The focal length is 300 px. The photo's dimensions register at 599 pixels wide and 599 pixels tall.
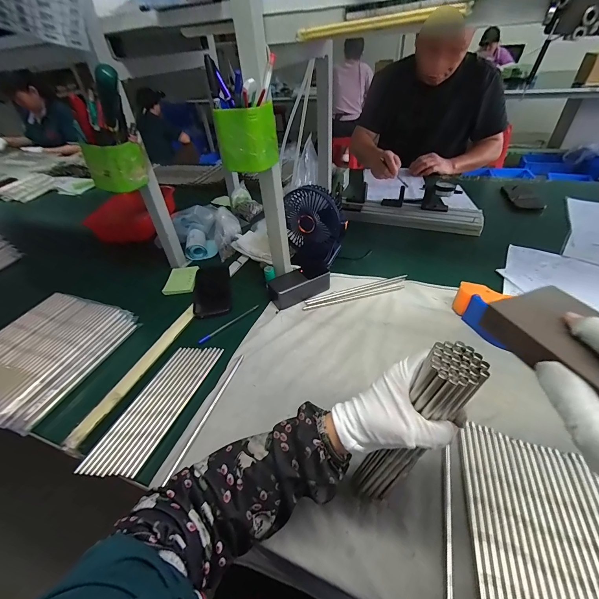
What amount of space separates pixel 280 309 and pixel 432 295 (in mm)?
323

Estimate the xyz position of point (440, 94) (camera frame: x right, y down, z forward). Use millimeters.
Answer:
(561, -818, 1196)

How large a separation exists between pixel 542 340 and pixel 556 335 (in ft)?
0.038

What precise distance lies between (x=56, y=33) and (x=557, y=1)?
0.680m

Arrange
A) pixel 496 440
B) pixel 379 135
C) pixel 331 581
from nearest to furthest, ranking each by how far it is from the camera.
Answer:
pixel 331 581 < pixel 496 440 < pixel 379 135

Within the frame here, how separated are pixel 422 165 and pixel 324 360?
962mm

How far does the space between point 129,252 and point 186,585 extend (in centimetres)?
113.6

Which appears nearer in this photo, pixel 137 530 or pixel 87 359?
pixel 137 530

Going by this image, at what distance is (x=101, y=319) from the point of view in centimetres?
58.8

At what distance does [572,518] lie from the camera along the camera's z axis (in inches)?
13.09

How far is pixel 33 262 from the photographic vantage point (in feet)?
3.210

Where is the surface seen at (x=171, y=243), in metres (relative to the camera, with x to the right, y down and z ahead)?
(-0.319, -0.138, 0.748)

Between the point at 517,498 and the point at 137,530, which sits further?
the point at 517,498

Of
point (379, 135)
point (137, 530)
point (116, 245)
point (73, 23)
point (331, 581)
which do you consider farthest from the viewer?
point (379, 135)

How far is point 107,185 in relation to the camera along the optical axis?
0.566 meters

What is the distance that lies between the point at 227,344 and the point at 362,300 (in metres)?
0.291

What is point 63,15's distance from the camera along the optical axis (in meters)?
0.454

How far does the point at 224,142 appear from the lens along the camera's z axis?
0.438 m

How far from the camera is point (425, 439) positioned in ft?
0.801

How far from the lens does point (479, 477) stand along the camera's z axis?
369mm

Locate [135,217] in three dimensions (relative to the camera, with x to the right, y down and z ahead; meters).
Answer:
(-0.609, -0.304, 1.118)

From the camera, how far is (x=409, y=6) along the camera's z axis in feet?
1.162

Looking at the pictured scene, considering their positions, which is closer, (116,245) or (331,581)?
(331,581)
